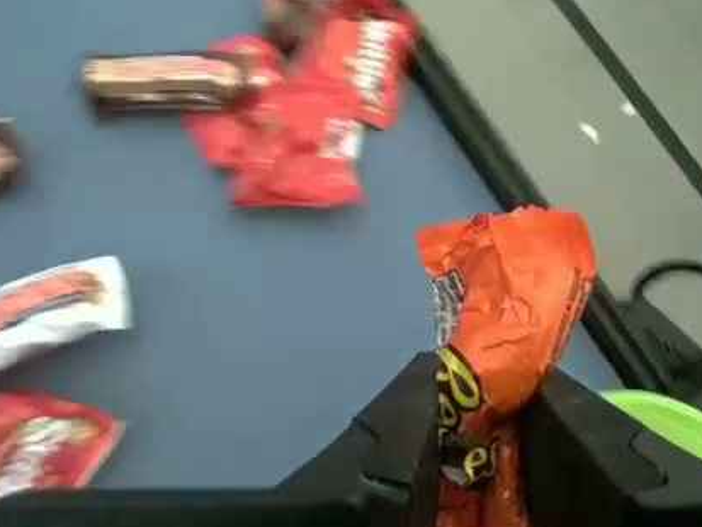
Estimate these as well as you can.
By how much does the camera's distance to pixel (x=104, y=41) exceed its distance to pixel (x=77, y=259)?

4.7 cm

What's the z-distance of pixel (x=600, y=300) from the camera?

32.7 cm

what is distance of pixel (x=512, y=75) to the camera

148.6 cm

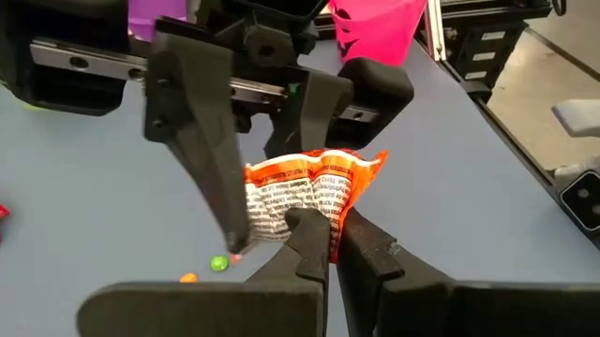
By how much does the camera's distance to pixel (x=547, y=66) exceed its distance to pixel (x=144, y=204)?

159.2 cm

What's the z-distance of pixel (x=94, y=57) from the camera?

12.0 cm

what is distance of pixel (x=103, y=206) to the camera

32.7 cm

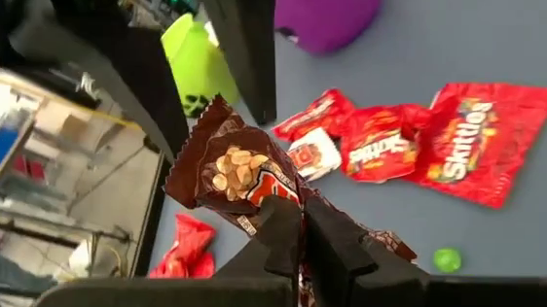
By how much does the camera's distance to pixel (x=43, y=149) exceed its distance to pixel (x=11, y=283)?

174.8 cm

What's the z-distance of pixel (x=17, y=142) from the camera?

281.7 cm

what is distance of pixel (x=9, y=64) to the camera

14.0 cm

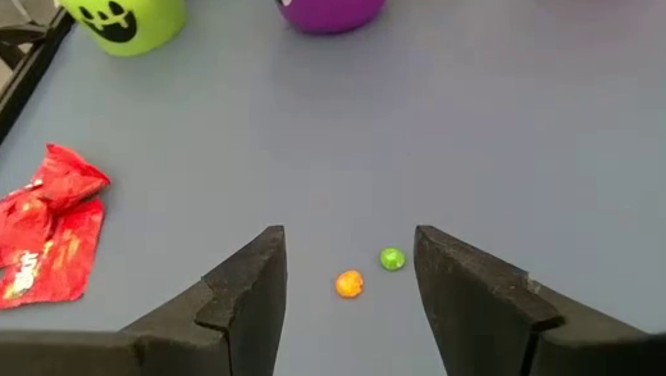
By how much does the camera's distance to pixel (x=83, y=146) exceed its distance to pixel (x=108, y=254)?

7.7 cm

What's the z-distance of pixel (x=78, y=95) from the camera?

42.9 cm

what is distance of pixel (x=456, y=202) to the camera

28.2 cm

